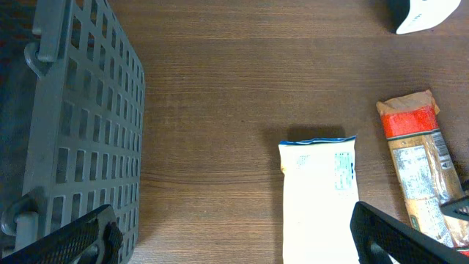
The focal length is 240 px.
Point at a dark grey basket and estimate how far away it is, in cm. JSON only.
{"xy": [80, 168], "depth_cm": 21.4}
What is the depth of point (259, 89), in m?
0.439
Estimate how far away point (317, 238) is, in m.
0.375
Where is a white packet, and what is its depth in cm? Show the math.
Location: (318, 158)
Opposite edges: (284, 202), (358, 199)
Size in the image = √((358 - 284)² + (202 - 199)²) = 74 px
Actual size ≈ 11.5 cm
Distance = focal length × actual size / size in the image = 240 × 11.5 / 74 = 37.3 cm
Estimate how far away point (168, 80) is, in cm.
44.3
